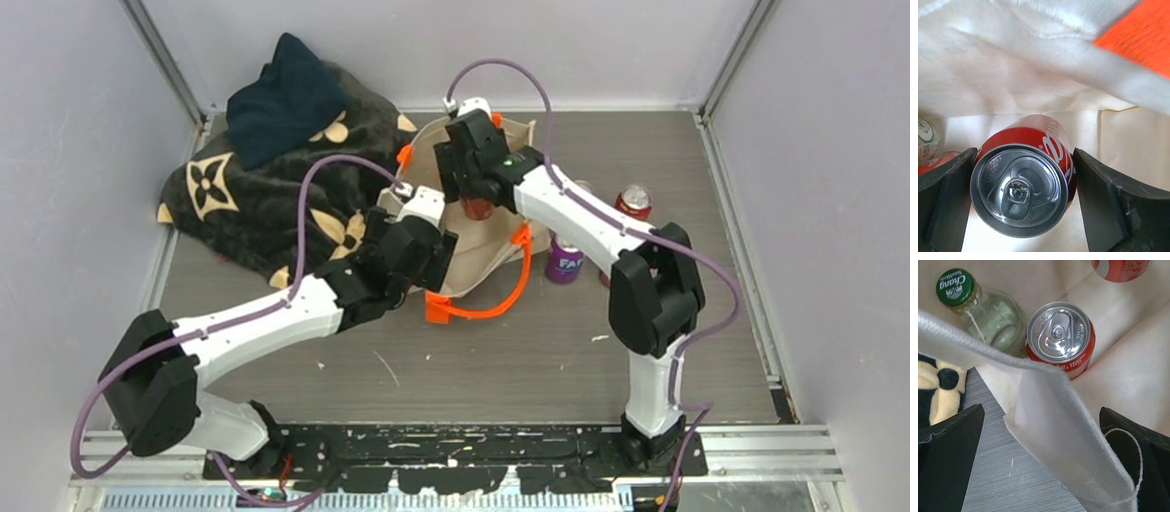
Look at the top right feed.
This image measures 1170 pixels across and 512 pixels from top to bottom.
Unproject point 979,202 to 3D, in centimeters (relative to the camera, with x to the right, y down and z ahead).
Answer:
(-3.6, 4.2, 11.2)

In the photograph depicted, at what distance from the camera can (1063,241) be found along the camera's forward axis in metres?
0.301

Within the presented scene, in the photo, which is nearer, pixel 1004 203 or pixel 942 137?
pixel 1004 203

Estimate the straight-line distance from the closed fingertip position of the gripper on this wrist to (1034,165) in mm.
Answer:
42

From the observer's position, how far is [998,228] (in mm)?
113

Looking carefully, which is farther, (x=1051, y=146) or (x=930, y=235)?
(x=1051, y=146)

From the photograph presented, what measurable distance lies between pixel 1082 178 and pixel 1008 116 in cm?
17.7

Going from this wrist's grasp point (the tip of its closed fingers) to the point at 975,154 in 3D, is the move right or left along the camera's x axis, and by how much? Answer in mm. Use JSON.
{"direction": "left", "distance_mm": 33}

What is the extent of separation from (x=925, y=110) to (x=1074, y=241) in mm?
270

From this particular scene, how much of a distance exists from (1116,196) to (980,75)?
0.400 feet

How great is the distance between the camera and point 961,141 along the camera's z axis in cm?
27.7

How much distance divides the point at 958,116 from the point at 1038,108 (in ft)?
0.358

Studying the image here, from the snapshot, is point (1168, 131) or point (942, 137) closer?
point (1168, 131)

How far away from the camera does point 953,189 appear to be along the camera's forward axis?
99 millimetres

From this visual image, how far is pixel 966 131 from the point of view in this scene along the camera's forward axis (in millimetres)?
277

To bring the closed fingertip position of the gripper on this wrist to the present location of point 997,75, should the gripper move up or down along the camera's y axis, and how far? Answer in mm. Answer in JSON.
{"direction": "up", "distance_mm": 58}

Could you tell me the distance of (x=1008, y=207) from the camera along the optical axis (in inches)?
4.28

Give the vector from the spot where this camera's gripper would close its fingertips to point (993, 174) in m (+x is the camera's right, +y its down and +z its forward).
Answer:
(-0.013, 0.006, -0.040)

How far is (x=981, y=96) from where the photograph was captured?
0.200 metres

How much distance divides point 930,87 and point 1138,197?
0.528 feet

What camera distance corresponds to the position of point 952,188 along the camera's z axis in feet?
0.318

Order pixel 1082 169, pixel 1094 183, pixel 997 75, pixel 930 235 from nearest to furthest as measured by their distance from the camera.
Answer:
pixel 930 235, pixel 1094 183, pixel 1082 169, pixel 997 75

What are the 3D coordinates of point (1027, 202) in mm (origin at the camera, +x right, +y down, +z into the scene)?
(-9, 40, 108)

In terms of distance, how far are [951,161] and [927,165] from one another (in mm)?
115

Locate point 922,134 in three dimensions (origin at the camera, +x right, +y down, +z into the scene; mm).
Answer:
(-131, 9, 211)

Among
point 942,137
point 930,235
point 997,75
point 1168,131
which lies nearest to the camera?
point 930,235

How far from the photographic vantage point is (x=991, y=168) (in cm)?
10.8
